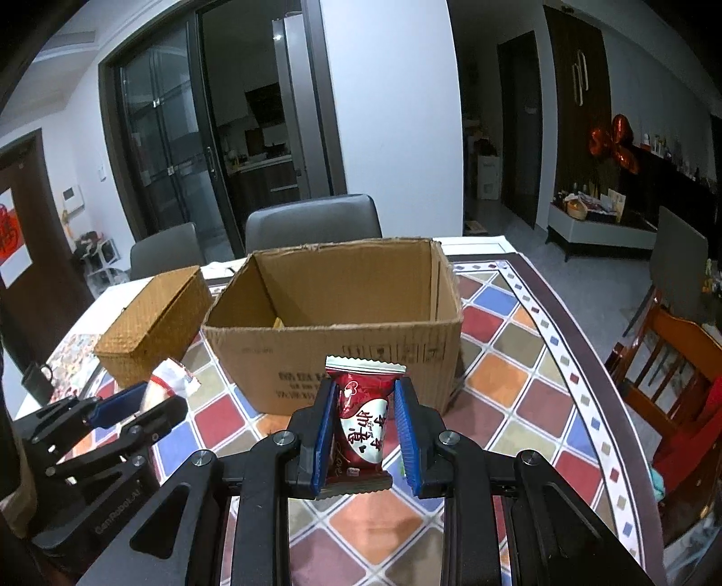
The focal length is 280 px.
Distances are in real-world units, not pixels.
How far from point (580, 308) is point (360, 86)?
178.9 cm

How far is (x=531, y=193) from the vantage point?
7.534ft

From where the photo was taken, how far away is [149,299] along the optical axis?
16.56 inches

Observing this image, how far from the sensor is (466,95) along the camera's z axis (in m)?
2.71

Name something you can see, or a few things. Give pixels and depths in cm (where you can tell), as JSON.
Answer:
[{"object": "wooden chair", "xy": [677, 361]}, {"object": "box", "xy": [334, 325]}, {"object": "dark red snack packet", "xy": [363, 424], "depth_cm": 10.1}, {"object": "dark mug", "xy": [39, 383]}]

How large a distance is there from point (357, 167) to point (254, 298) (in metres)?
1.12

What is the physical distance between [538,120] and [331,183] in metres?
2.20

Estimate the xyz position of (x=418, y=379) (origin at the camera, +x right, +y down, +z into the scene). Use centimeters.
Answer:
(4.8, 6.1, 23.9)

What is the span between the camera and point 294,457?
0.229 feet

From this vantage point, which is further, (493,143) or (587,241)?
(493,143)

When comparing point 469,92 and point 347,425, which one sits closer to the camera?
point 347,425

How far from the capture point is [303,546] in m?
0.19

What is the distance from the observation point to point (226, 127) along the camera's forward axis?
2.79 m

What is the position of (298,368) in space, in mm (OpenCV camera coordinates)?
(-60, 52, 243)

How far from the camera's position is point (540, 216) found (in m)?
2.18

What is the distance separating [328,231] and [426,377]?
0.55 metres

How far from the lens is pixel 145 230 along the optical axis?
1486mm

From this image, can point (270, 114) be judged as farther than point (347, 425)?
Yes
